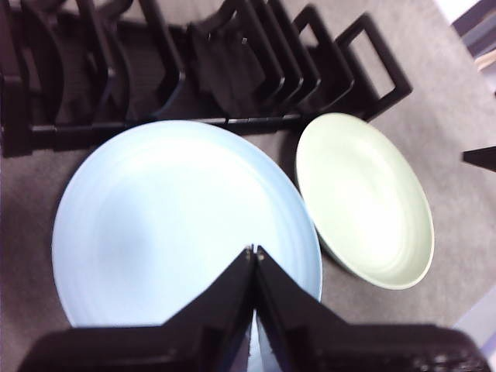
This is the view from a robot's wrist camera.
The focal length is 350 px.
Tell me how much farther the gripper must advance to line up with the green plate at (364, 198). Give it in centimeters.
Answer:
Estimated 26.2cm.
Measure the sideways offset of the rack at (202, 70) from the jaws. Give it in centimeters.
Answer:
About 4.8cm to the left.
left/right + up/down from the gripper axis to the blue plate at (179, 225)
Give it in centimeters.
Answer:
Shift 5.8cm to the left and 5.2cm down.
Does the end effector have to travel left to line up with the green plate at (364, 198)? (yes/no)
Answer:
No
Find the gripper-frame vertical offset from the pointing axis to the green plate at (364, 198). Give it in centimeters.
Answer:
You'd move 8.3cm down.
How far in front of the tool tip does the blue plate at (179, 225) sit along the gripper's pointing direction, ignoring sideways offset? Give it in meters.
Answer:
Looks like 0.130m.
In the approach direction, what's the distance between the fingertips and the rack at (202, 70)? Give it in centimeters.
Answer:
Estimated 23.4cm.
